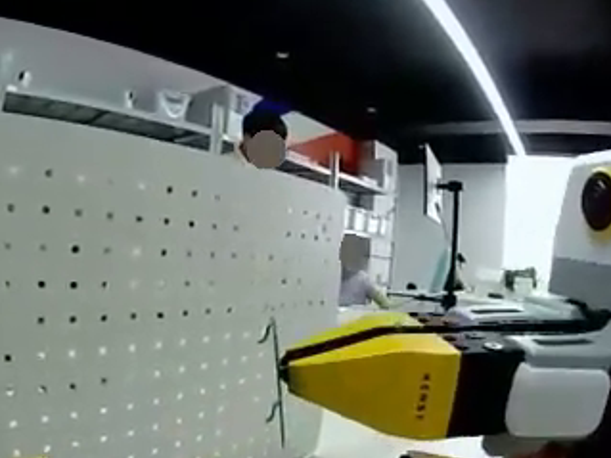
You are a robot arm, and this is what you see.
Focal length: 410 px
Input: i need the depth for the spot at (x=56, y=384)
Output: approximately 235 mm
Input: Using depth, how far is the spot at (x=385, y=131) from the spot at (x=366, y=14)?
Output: approximately 2236 mm
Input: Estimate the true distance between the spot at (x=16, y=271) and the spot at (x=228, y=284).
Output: approximately 196 mm
